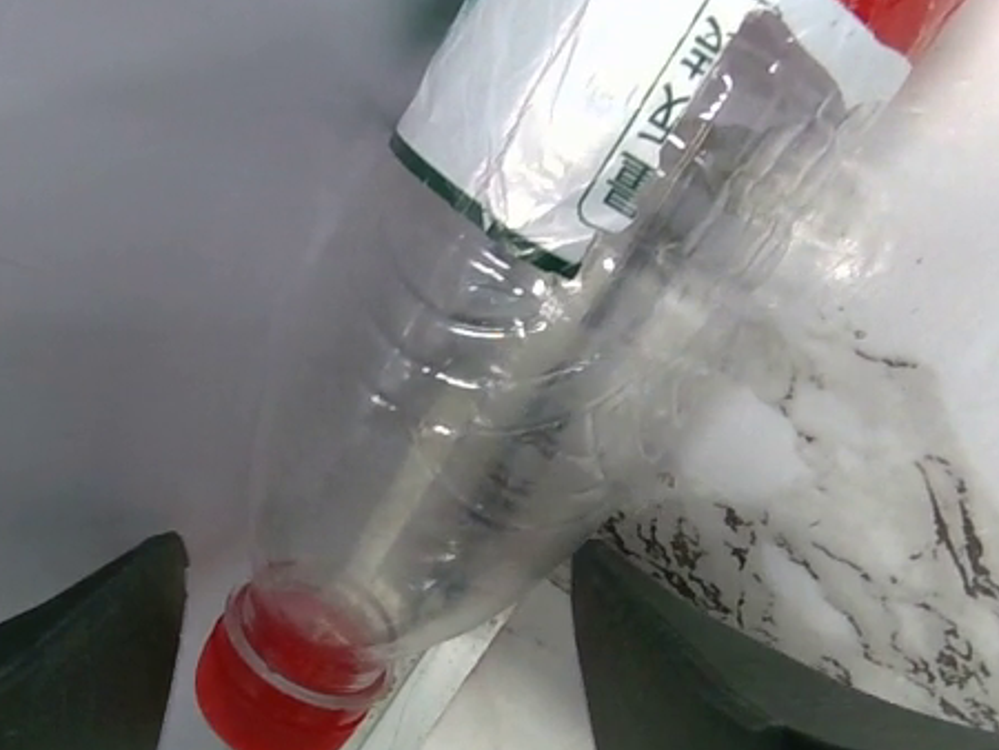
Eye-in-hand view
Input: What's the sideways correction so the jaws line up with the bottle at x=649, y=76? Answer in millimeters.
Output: Right by 32 mm
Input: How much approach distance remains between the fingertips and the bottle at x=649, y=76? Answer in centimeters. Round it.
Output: About 1 cm
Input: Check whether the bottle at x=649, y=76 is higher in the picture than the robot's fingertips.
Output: Yes
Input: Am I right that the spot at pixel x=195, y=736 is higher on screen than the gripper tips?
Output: No
